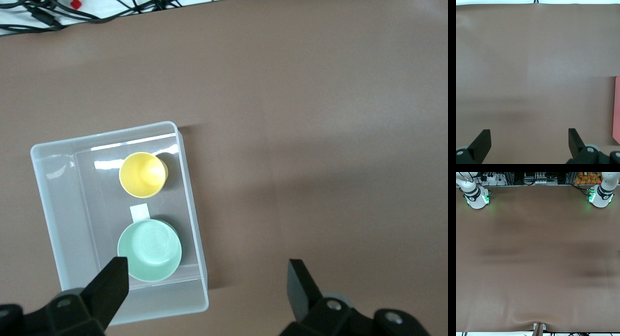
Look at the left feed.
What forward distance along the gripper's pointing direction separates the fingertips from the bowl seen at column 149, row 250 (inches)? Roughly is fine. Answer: 15
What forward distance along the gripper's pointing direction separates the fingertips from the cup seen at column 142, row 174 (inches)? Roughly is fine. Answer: 14
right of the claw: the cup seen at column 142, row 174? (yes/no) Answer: No.
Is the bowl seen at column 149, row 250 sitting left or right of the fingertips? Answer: left
